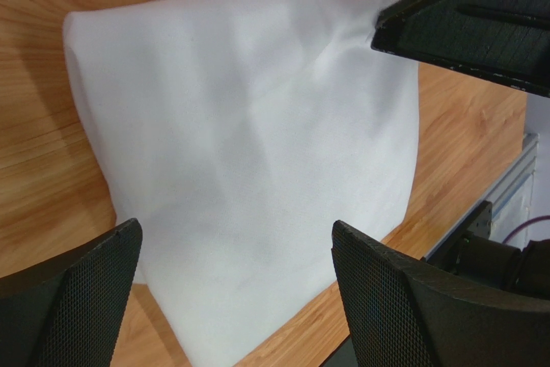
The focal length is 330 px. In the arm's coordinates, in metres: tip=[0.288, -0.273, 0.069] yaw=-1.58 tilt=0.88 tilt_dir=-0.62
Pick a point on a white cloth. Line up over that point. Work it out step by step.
White cloth: pixel (247, 110)
Going straight down, the gripper lands at: (194, 209)
Offset right in the image ≈ 0.033 m
Offset up in the image ≈ 0.054 m
Image right, in the arm's axes = (cos(yaw), sin(yaw)) = (cos(-1.58), sin(-1.58)) = (-0.009, -1.000)
Image up, in the arm's axes = (-sin(yaw), cos(yaw)) = (1.000, -0.009)
Move = offset right × image right + offset up × image up = 0.033 × (-0.009, -1.000) + 0.054 × (1.000, -0.009) = (0.054, -0.033) m
Target = tip + move = (0.288, -0.273) + (0.054, -0.033) = (0.342, -0.306) m
Length of the move = √(0.054² + (-0.033)²) = 0.063 m
Lined up before moving (within 0.02 m)? 0.063 ≥ 0.02, so no
